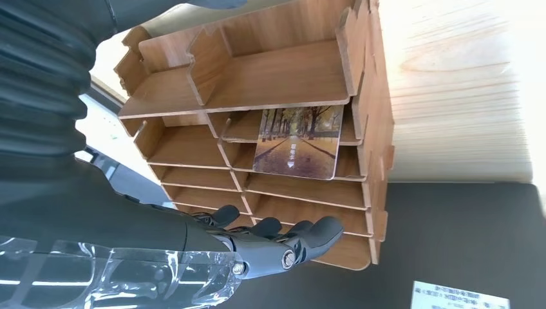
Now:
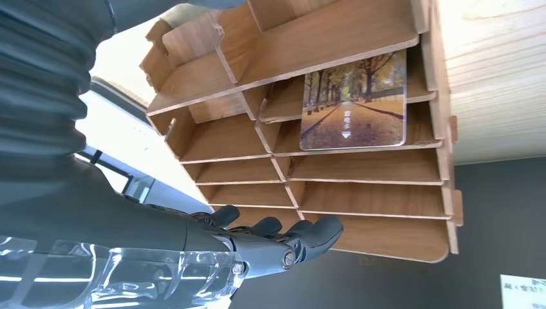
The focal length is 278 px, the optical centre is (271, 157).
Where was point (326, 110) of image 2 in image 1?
[277, 140]
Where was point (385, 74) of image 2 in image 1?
[326, 118]
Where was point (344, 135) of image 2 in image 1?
[289, 164]
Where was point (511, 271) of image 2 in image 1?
[423, 277]
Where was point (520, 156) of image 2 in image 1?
[447, 181]
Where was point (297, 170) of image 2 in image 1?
[253, 183]
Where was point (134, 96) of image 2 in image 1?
[107, 88]
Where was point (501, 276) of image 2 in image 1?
[414, 282]
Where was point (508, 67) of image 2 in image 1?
[438, 111]
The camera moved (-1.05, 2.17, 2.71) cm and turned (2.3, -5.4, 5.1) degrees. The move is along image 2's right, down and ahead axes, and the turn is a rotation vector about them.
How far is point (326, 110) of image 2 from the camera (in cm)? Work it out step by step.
In image 1: (277, 140)
Lens distortion: small
Corrected for the turn = (277, 140) rotated by (-2.3, 5.4, -5.1) degrees = (302, 149)
Parallax in y = 149 - 110 = 39 px
Pixels from centre = 149 - 157 = -8 px
Depth = (focal length * move down - pixels from centre * move ahead) / parallax = (278 * 2.17 - (-8) * 2.71) / 39 = (603.26 - (-21.68)) / 39 = 624.94 / 39 = 16.0 cm
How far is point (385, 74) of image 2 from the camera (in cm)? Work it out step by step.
In image 1: (326, 118)
Lens distortion: small
Corrected for the turn = (326, 118) rotated by (-2.3, 5.4, -5.1) degrees = (350, 123)
Parallax in y = 123 - 74 = 49 px
Pixels from centre = 123 - 157 = -34 px
Depth = (focal length * move down - pixels from centre * move ahead) / parallax = (278 * 2.17 - (-34) * 2.71) / 49 = (603.26 - (-92.14)) / 49 = 695.4 / 49 = 14.2 cm
